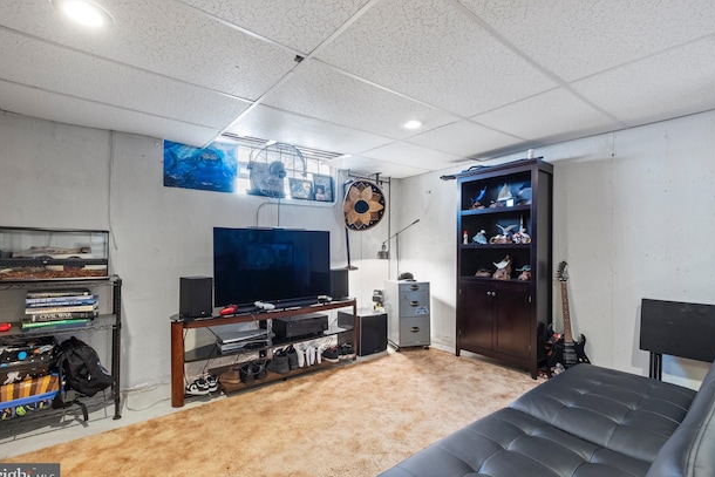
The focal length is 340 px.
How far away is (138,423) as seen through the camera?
7.67ft

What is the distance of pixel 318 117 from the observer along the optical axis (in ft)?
8.52

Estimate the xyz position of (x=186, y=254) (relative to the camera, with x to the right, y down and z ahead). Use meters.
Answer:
(-1.60, 0.15, 3.15)

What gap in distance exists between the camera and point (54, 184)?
259 cm

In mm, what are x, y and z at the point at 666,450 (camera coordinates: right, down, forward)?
(785, 540, 865)

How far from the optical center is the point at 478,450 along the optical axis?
4.44ft

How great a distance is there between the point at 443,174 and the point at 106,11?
368 cm

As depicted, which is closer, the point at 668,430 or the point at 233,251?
the point at 668,430

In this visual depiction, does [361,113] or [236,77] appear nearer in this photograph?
[236,77]

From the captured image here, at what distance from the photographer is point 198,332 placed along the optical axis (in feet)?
10.4

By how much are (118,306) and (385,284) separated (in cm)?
279

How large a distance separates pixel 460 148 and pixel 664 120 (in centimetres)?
157

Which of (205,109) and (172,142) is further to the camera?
(172,142)

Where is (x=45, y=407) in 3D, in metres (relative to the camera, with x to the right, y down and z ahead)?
(-2.12, 1.15, 2.27)

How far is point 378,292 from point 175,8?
11.2 feet

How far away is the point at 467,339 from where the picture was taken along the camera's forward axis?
3.72 metres

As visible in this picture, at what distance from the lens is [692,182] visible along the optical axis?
2.60 meters

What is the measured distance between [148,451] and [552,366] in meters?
3.26

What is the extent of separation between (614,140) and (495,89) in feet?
5.29

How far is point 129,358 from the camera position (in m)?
2.85

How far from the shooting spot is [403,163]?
4.05 m

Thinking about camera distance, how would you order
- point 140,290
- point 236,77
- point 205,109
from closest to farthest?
1. point 236,77
2. point 205,109
3. point 140,290

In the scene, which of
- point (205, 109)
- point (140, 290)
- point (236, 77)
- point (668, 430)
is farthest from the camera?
point (140, 290)
